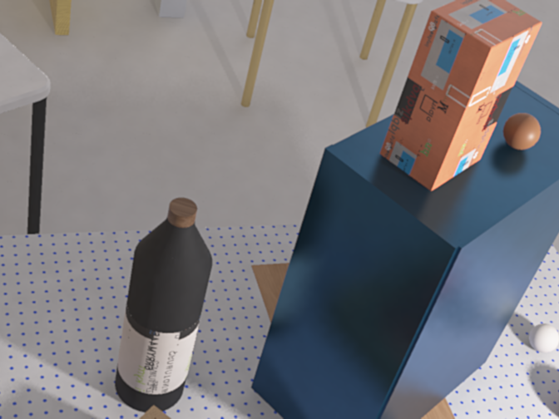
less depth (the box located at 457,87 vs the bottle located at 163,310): the box
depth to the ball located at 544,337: 1353 mm
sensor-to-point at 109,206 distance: 2320 mm
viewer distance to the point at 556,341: 1358 mm
